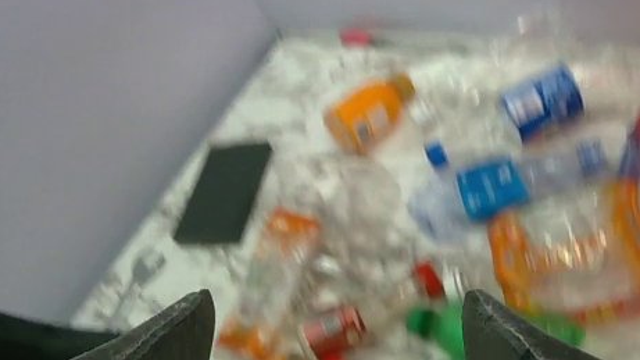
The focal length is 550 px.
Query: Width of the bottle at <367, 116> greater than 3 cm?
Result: Yes
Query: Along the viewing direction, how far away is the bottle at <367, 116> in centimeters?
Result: 66.7
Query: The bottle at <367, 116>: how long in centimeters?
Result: 12.3
